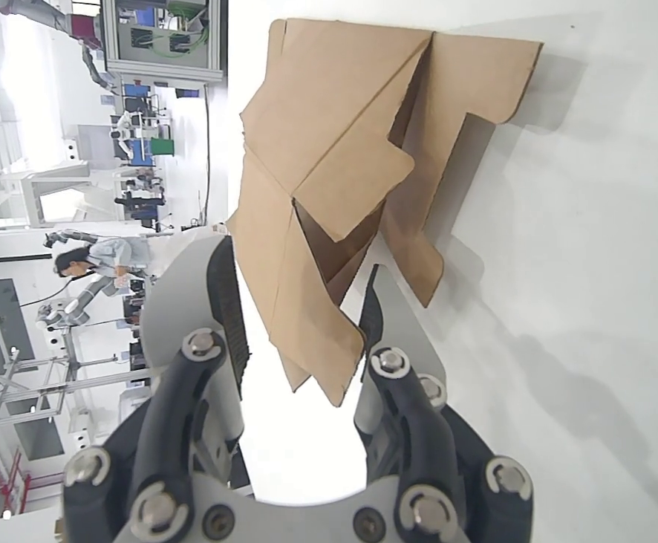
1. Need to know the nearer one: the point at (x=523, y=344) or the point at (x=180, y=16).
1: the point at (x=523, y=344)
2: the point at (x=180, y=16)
1
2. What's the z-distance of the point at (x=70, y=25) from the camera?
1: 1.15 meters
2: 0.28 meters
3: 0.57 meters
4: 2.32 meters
4
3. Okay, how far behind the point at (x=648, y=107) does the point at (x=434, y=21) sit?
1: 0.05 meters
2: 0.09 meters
1
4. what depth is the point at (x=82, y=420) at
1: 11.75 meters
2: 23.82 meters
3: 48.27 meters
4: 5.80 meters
4
